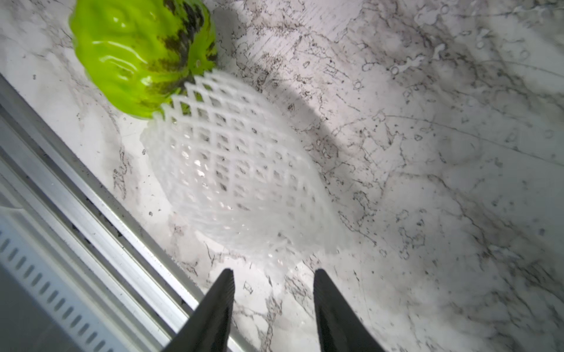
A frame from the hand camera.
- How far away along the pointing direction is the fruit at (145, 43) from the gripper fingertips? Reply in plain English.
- Projected onto the approach axis, the distance from the fingertips to the fruit at (145, 43) comes to 4.3 centimetres.
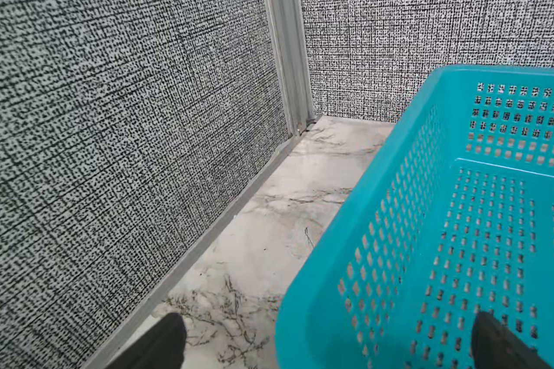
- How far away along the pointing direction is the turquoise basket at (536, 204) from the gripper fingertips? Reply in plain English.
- Projected onto the approach axis, the distance from the fingertips to the turquoise basket at (536, 204) comes to 17.8 centimetres.
